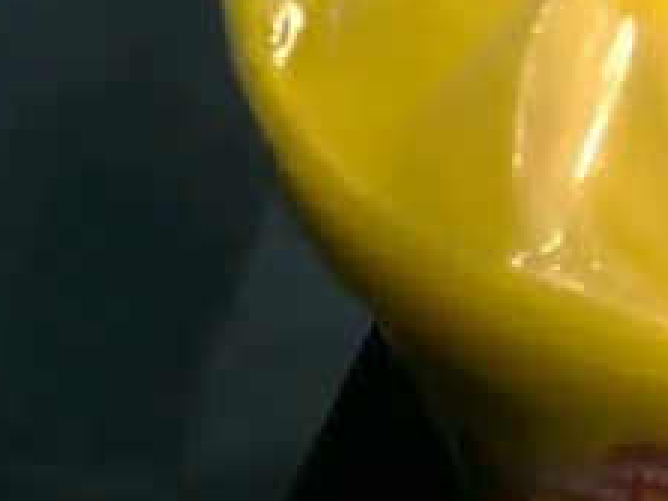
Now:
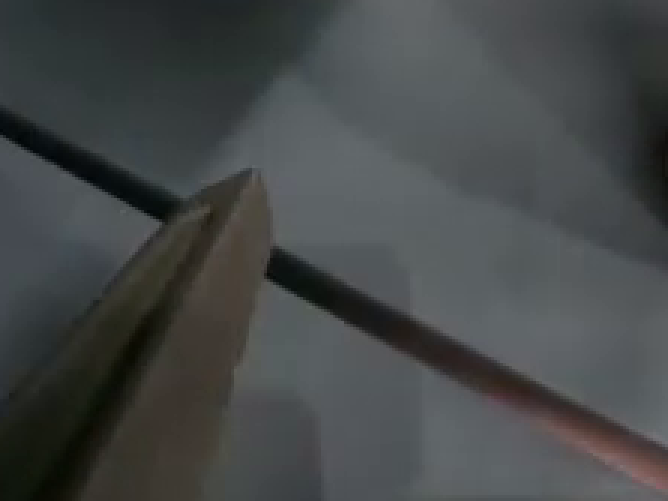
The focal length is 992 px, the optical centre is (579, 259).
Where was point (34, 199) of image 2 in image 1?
out of view
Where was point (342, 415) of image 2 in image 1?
out of view
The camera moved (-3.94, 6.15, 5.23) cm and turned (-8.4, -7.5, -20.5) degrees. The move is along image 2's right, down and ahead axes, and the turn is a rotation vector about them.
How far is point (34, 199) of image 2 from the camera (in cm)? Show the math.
In image 1: out of view, so can't triangulate
Depth: about 18.1 cm
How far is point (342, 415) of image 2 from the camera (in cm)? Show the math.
In image 1: out of view, so can't triangulate
Depth: about 16.7 cm
